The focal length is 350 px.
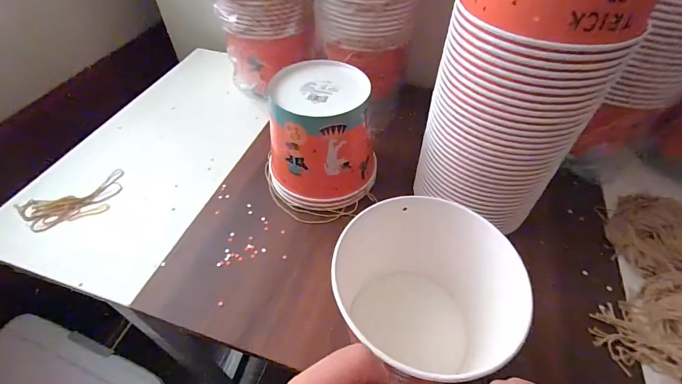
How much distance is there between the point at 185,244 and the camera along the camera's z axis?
1.566 feet

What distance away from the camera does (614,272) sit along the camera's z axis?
1.457 ft

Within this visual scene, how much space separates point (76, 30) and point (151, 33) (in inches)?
7.64

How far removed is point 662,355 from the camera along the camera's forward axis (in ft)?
1.211

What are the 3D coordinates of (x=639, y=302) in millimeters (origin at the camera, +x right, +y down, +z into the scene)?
(353, 131, 414)

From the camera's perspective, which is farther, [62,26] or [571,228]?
[62,26]

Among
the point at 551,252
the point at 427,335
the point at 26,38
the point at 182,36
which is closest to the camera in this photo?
the point at 427,335

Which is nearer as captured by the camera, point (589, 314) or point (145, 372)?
point (589, 314)

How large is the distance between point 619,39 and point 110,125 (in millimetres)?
753

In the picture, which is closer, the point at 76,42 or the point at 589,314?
the point at 589,314

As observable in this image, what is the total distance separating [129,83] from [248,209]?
2.524 ft

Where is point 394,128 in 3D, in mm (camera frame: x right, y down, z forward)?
(98, -117, 639)

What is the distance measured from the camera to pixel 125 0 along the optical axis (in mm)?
896

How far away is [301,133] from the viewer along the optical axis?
0.421 meters

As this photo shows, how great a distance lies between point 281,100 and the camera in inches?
17.14

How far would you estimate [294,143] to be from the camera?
1.430 feet

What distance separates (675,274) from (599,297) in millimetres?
87

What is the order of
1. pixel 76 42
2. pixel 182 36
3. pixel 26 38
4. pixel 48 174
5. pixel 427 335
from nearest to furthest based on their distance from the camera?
pixel 427 335
pixel 48 174
pixel 26 38
pixel 76 42
pixel 182 36

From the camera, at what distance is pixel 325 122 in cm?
41.6

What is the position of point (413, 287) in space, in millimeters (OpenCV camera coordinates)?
(77, 102, 375)

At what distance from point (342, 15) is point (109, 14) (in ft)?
2.401

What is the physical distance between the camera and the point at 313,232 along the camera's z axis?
0.477m

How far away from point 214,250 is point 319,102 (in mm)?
240
